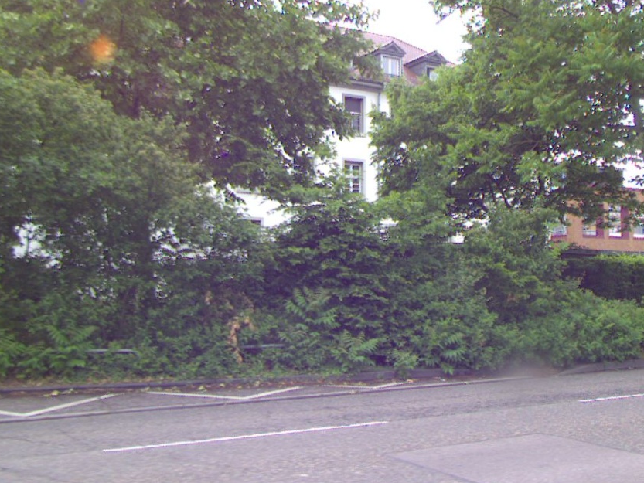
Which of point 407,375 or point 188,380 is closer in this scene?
point 188,380

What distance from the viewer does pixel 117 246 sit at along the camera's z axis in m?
11.7

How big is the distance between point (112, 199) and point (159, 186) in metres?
0.74

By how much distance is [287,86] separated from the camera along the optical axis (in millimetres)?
19006

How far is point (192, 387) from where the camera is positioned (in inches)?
442

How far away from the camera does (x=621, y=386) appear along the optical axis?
10499mm

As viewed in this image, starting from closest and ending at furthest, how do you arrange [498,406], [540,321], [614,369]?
[498,406] < [614,369] < [540,321]

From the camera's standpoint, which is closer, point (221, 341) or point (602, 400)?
point (602, 400)

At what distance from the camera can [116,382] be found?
1113cm

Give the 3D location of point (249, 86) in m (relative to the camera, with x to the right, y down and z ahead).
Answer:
(-1.82, -3.71, 19.15)

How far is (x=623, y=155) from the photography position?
16620mm

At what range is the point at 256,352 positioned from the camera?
40.7 feet

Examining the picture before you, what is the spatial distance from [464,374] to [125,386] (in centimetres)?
556

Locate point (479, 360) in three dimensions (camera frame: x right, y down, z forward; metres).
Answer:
(2.74, 1.99, 13.17)

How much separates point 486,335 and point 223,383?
4.96m

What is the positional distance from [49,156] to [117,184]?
106cm

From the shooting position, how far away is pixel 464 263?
14.1 metres

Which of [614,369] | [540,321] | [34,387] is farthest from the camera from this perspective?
[540,321]

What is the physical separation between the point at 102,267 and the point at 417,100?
17396 millimetres

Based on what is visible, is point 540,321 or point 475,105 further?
point 475,105

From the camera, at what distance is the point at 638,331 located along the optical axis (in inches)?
604

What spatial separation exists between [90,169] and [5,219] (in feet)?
6.28

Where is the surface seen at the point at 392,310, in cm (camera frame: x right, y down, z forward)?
(126, 119, 1368)
